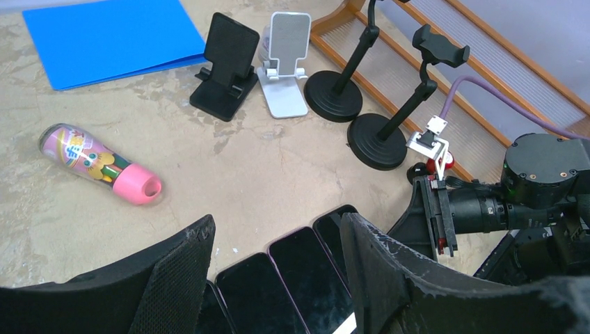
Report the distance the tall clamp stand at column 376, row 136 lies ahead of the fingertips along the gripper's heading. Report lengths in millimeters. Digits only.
310
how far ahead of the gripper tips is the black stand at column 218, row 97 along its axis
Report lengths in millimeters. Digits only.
311
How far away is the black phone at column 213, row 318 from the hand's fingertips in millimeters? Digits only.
237
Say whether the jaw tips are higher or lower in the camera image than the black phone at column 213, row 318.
higher
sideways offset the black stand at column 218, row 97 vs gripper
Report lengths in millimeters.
left: 117
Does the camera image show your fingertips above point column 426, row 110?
no
